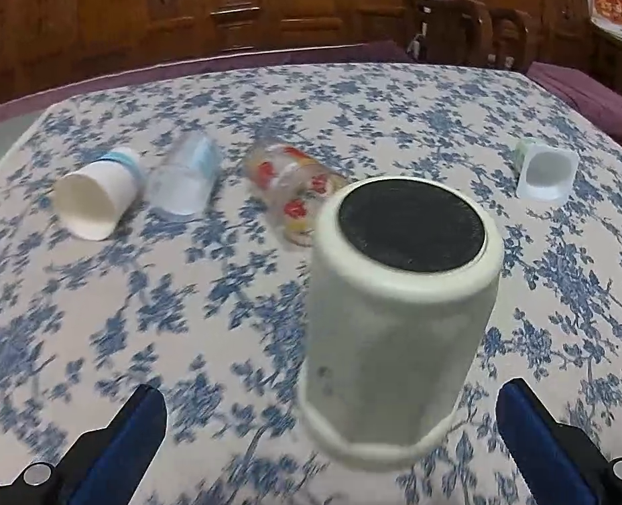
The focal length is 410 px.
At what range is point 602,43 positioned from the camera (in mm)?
1170

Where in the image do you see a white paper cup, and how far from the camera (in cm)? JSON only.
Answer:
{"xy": [96, 200], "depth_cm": 32.8}

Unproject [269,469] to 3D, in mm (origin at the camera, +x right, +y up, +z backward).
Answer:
(-24, -116, -199)

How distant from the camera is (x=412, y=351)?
0.436ft

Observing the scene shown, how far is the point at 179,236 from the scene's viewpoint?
1.143 feet

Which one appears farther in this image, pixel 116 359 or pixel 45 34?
pixel 45 34

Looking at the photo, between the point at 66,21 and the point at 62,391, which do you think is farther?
the point at 66,21

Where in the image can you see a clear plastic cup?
(186, 180)

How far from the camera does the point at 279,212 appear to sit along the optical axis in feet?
1.206

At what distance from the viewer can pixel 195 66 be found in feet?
3.674

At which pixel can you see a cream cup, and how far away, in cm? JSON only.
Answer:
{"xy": [394, 324], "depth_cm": 12.6}

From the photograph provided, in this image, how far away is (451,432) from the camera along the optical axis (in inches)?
8.35

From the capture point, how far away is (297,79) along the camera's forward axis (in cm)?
65.3

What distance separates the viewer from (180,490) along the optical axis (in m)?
0.188

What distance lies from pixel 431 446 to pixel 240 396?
0.114 meters

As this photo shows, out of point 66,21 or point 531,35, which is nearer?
point 531,35

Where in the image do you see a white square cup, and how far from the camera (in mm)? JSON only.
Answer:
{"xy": [545, 170], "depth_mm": 369}

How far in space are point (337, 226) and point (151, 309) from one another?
200mm

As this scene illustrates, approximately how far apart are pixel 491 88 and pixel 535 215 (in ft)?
1.358

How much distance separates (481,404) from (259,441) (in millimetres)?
135

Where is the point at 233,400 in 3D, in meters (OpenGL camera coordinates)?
(-0.047, -0.087, -0.231)
